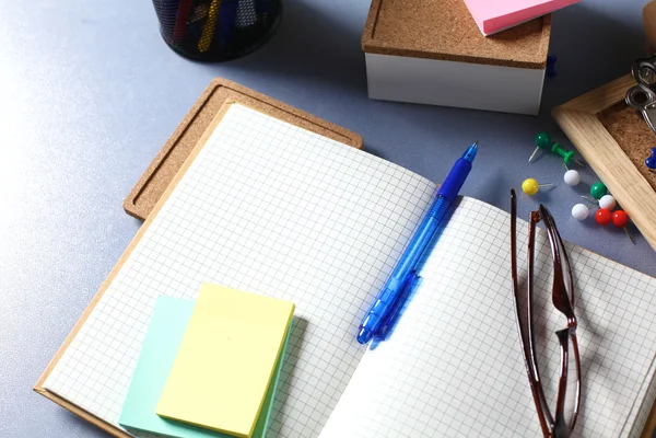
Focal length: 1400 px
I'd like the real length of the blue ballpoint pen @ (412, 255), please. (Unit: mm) 127
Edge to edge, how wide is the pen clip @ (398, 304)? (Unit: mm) 5
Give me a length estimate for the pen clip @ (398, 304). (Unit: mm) 42
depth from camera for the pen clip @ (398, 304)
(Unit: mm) 773
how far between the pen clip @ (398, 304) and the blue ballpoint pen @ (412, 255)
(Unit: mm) 31
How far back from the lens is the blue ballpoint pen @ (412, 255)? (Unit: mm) 785
